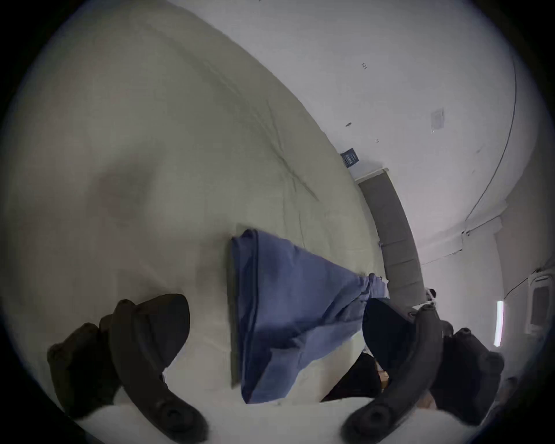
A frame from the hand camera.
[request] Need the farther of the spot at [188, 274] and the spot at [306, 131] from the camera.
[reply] The spot at [306, 131].
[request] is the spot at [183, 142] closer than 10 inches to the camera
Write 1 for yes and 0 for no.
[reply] 1
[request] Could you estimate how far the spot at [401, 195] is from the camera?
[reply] Approximately 65.8 inches.
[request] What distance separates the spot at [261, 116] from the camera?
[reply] Approximately 10.0 inches.
